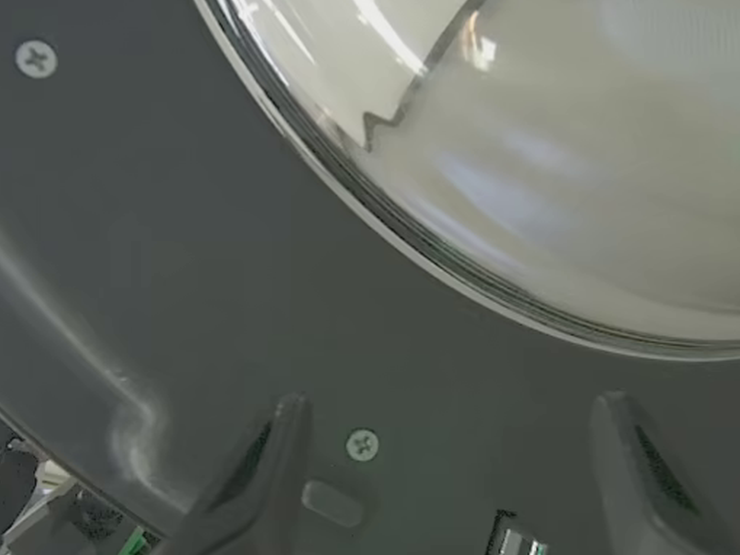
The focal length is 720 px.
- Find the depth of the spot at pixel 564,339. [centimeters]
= 16.1
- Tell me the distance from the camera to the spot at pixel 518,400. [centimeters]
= 15.9
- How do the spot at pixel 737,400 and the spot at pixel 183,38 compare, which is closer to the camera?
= spot at pixel 183,38
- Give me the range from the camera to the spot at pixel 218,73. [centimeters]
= 14.7
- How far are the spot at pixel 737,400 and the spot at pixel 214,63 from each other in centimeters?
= 14.4
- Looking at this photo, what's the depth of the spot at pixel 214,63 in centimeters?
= 14.7
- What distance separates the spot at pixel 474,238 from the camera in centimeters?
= 15.5
